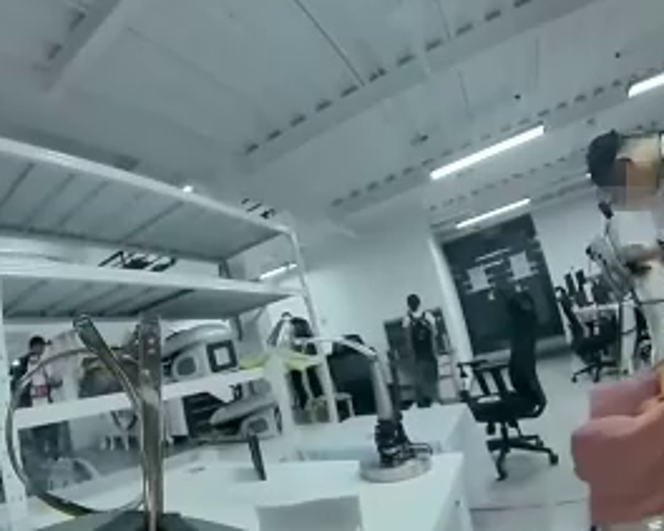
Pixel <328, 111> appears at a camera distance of 10.3 ft.
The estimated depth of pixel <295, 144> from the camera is 10.7 ft.
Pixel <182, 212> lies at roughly 5.8 ft from the camera.
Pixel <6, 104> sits 5.5 ft from the camera.
